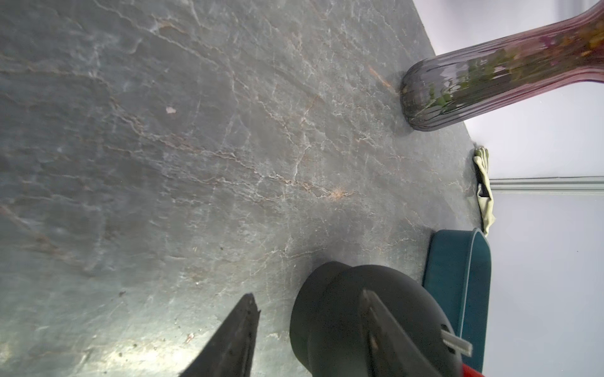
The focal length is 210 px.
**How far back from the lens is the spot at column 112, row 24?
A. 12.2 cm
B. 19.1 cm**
A

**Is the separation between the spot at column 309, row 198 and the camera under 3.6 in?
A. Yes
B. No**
B

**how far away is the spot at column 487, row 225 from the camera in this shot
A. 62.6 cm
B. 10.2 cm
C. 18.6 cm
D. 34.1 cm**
A

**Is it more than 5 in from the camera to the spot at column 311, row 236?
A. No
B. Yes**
B

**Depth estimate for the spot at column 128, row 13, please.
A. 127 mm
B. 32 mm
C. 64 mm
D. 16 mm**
A

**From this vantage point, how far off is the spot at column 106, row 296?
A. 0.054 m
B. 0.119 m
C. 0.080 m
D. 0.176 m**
B

